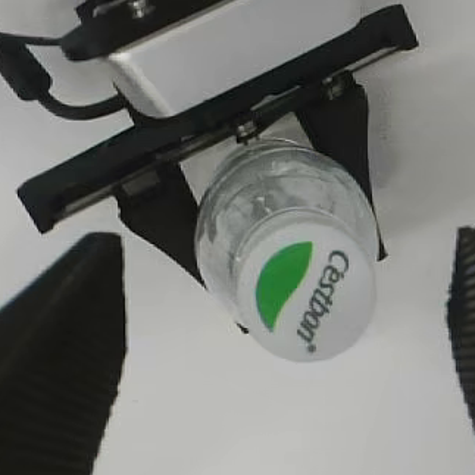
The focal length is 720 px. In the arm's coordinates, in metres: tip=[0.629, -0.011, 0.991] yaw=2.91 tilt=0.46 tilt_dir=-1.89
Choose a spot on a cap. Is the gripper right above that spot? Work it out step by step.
Cap: pixel (309, 300)
Where the gripper would land: (285, 256)
Error right in the picture ≈ 0.005 m
Error up in the picture ≈ -0.009 m
Picture right, in the arm's axes = (cos(yaw), sin(yaw)) = (cos(2.91), sin(2.91)) = (-0.973, 0.230)
Picture up, in the arm's axes = (-sin(yaw), cos(yaw)) = (-0.230, -0.973)
Move = error right × picture right + error up × picture up = 0.005 × (-0.973, 0.230) + (-0.009) × (-0.230, -0.973) = (-0.003, 0.010) m
Target = tip + move = (0.629, -0.011) + (-0.003, 0.010) = (0.626, -0.001) m
Distance to move = √((-0.003)² + 0.010²) = 0.010 m
Lined up (within 0.02 m)? 0.010 < 0.02, so yes
